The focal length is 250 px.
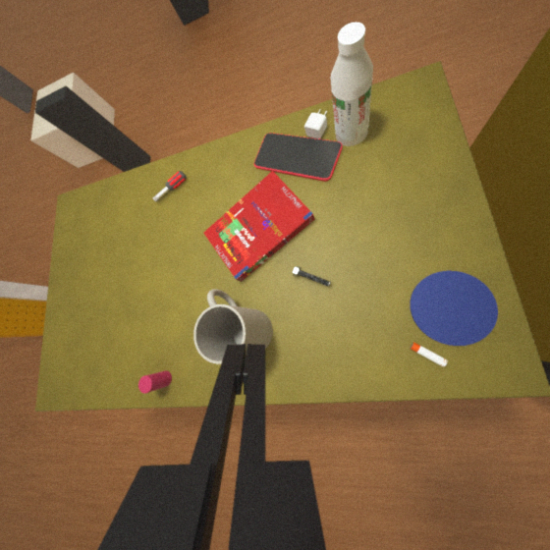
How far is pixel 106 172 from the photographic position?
1652 millimetres

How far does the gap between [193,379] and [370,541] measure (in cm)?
99.0

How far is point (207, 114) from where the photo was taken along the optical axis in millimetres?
1480

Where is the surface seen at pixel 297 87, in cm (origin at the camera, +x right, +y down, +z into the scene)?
(11.8, -100.3, 132.4)

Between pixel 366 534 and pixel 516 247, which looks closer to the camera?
pixel 516 247

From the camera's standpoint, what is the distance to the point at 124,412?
1.263 metres

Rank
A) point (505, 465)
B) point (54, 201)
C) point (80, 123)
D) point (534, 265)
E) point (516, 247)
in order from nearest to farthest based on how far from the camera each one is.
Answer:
point (534, 265)
point (516, 247)
point (505, 465)
point (80, 123)
point (54, 201)

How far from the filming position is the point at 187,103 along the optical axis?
1549mm

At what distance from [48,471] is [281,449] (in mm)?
1334

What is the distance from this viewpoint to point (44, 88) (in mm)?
1548

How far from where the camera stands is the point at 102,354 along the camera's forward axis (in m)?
0.508

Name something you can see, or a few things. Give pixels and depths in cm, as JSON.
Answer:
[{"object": "cylinder", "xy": [154, 381], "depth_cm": 41.1}, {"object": "book", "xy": [258, 226], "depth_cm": 43.1}, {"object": "phone", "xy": [299, 156], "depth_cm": 45.0}, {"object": "coaster", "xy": [454, 307], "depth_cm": 33.9}, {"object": "bottle", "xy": [352, 85], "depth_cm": 32.5}, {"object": "bolt", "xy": [309, 276], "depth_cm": 39.8}]

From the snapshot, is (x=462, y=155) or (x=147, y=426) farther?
(x=147, y=426)

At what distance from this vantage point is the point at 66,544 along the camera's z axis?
1218 mm

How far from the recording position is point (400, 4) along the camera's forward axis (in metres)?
1.235

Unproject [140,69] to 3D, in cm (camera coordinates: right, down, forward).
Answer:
(-95.0, -145.8, 175.1)

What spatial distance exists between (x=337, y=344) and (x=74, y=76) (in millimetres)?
2156

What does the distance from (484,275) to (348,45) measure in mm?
340
